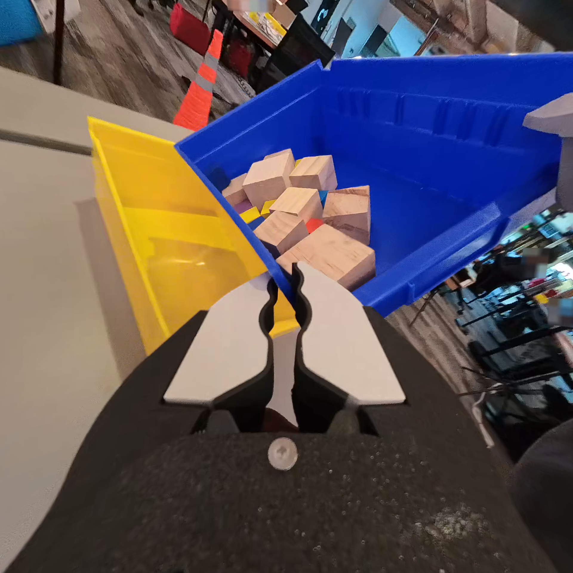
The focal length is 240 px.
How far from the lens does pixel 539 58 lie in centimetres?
14.6

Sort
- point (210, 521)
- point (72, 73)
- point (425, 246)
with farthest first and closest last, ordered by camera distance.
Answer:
1. point (72, 73)
2. point (425, 246)
3. point (210, 521)

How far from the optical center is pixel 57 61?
3.661 feet

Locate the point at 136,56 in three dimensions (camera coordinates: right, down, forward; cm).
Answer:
(-134.6, -205.8, 215.4)

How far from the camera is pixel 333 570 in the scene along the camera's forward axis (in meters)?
0.036

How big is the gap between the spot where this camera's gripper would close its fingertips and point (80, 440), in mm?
223

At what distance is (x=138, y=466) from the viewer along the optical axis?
0.047 m

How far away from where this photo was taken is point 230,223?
16.91 inches

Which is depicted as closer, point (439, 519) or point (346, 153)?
point (439, 519)

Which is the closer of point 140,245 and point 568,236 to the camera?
point 140,245

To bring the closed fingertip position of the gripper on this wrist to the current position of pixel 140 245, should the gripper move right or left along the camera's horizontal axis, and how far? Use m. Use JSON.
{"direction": "left", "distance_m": 0.201}

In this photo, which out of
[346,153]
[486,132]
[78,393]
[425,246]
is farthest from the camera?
[346,153]

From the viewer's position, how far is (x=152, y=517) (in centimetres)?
4.1

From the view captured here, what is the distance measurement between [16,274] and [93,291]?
0.061 meters

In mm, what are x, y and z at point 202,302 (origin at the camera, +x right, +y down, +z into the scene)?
(-119, 23, 338)

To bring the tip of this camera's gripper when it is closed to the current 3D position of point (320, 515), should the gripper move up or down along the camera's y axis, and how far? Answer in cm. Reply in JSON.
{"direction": "down", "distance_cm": 4.9}

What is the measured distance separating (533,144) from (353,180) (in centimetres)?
15.6

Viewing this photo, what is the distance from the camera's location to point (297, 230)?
0.202m

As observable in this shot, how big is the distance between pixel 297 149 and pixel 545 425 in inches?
121.94

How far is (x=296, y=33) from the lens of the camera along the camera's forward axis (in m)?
1.945

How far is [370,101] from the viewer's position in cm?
25.8

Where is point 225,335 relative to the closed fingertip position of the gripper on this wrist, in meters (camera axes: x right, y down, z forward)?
(-0.019, 0.026, -0.061)

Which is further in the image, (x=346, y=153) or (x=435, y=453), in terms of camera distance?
(x=346, y=153)

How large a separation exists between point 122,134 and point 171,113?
2176 millimetres

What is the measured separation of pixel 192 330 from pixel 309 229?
0.521ft

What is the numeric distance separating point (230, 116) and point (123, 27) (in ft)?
11.362

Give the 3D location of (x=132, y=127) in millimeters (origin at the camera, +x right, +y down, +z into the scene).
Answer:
(-302, -310, 470)
